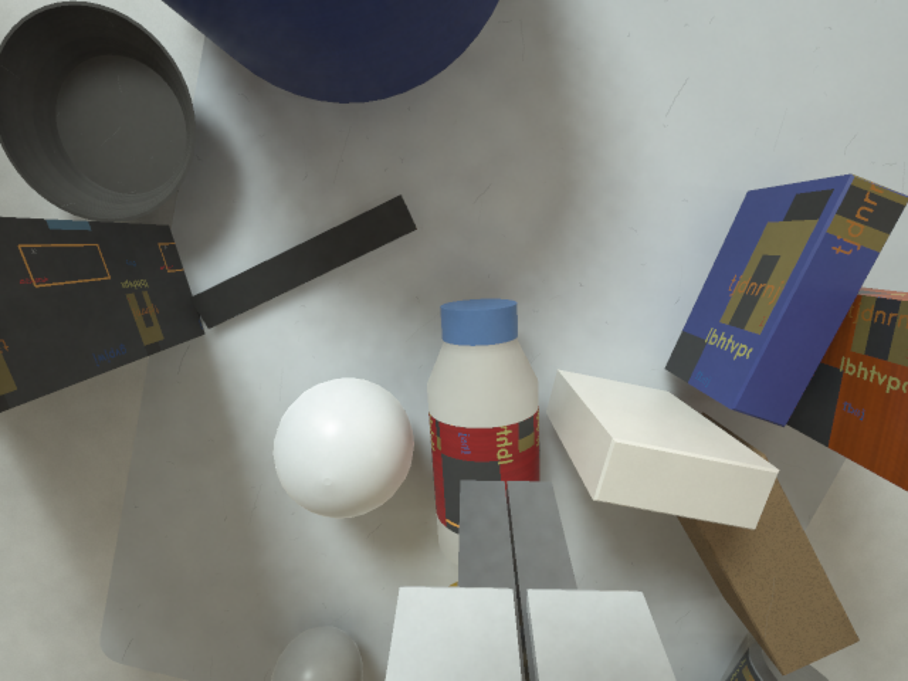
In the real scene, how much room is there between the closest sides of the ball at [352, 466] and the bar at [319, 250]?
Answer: About 4.3 cm.
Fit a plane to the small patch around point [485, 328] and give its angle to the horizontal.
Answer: About 6 degrees.
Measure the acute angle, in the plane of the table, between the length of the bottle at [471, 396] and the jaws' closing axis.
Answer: About 87 degrees.
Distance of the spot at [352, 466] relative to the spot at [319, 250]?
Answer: About 9.0 cm.
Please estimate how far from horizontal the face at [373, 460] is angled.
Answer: About 37 degrees.
